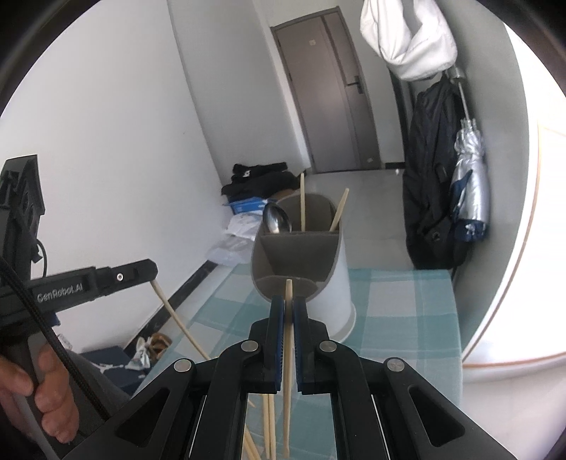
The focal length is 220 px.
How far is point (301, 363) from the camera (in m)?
0.073
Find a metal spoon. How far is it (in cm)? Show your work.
Position in the image: (276, 219)
Edges: (265, 225), (286, 213)
Size in pixels = √((286 - 265)² + (225 - 213)²) = 24 px
True size ≈ 3.0 cm
Distance from the camera = focal length × true size / size in pixels = 220 × 3.0 / 24 = 27.5 cm
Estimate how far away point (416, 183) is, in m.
0.374
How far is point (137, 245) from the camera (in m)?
0.877
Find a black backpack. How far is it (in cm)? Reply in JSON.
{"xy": [433, 248], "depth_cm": 38.3}
